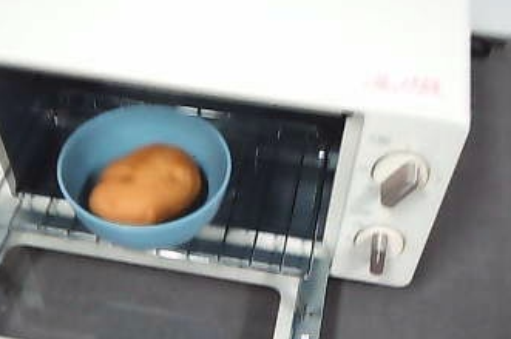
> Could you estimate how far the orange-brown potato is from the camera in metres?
0.471 meters
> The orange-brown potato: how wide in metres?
0.084 meters
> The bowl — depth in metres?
0.516 meters
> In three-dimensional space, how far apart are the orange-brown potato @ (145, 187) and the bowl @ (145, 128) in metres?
0.067 meters
